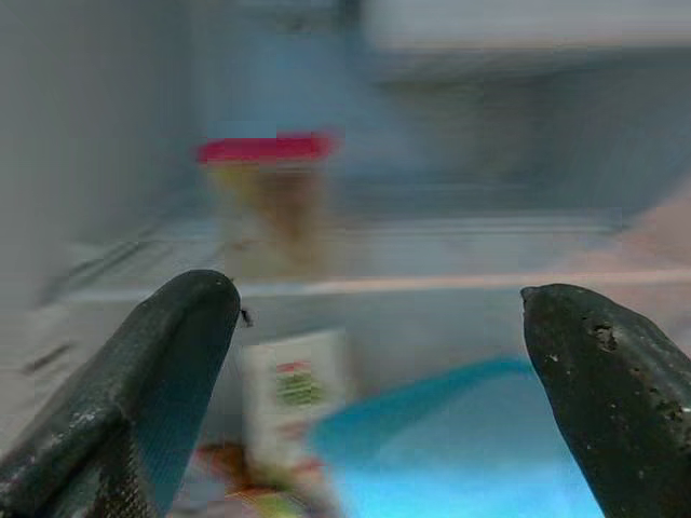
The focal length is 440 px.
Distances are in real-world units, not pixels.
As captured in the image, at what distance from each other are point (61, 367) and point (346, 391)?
0.164 meters

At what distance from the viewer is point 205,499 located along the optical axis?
0.891ft

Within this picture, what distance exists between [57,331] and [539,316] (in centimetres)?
23.8

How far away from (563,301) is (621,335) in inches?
0.58

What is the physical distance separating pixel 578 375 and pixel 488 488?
6.60 inches

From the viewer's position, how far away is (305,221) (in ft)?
0.716

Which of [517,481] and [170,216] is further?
[170,216]

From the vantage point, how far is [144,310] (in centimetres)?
7.4

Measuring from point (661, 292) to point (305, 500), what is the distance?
0.241 metres

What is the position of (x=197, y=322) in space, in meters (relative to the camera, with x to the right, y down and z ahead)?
(-0.027, 0.012, 0.079)

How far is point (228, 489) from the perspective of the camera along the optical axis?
0.277 metres

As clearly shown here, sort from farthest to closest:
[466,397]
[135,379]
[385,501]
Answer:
1. [466,397]
2. [385,501]
3. [135,379]

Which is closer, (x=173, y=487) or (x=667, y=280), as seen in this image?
(x=173, y=487)

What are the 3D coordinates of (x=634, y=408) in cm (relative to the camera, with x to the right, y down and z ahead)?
(4.3, 2.3, 6.5)

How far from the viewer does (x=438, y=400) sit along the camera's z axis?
0.909 feet

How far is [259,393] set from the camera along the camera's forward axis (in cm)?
28.0

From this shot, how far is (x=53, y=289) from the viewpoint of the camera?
0.226m

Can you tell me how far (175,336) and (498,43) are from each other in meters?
0.174

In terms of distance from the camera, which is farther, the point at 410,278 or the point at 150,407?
the point at 410,278

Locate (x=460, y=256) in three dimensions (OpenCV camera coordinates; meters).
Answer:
(0.068, 0.001, 0.260)

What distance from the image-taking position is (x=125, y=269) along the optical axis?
0.245 meters

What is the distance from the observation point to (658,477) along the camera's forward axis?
6.1 centimetres

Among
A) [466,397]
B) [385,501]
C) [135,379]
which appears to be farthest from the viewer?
[466,397]
